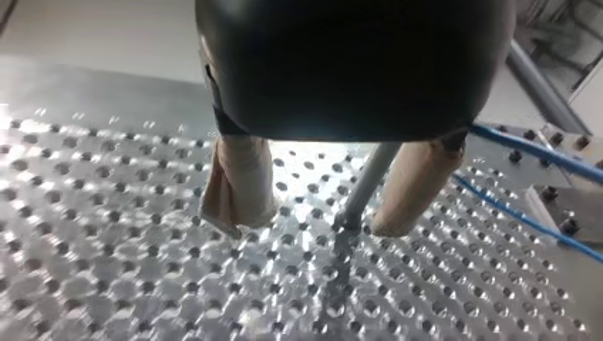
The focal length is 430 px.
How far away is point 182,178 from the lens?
251 millimetres

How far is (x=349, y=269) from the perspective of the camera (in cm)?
23.8

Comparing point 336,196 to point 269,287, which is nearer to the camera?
point 269,287

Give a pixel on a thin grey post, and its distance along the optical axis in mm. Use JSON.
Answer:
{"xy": [366, 188], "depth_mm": 237}

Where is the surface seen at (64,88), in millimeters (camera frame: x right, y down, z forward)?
(-151, -60, 271)

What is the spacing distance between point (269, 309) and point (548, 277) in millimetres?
181

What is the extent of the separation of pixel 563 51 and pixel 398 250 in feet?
7.19

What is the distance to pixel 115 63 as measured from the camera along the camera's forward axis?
0.986 ft

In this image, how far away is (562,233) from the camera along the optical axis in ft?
0.97

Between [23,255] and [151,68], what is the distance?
159 millimetres

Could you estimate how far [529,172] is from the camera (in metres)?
0.34

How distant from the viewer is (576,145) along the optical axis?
38.7cm

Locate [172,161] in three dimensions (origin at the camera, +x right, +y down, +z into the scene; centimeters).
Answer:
(-7.9, -1.3, 25.5)

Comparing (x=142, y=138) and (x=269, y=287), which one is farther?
(x=142, y=138)

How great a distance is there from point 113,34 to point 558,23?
215.4cm

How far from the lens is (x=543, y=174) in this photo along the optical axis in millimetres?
345

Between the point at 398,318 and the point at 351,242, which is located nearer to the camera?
the point at 398,318

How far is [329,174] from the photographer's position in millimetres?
283
